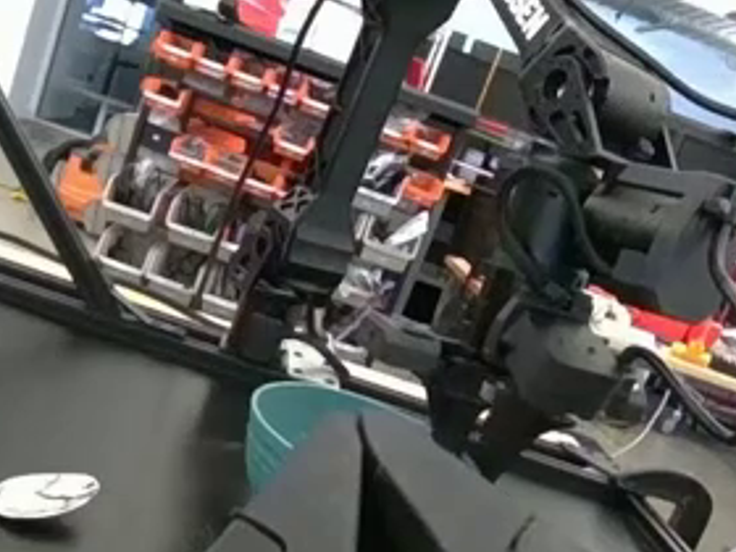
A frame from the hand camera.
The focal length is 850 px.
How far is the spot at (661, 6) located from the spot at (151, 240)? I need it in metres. 3.797 m.
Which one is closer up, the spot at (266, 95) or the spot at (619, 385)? The spot at (619, 385).
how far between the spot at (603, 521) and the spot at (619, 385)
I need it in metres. 0.308 m.
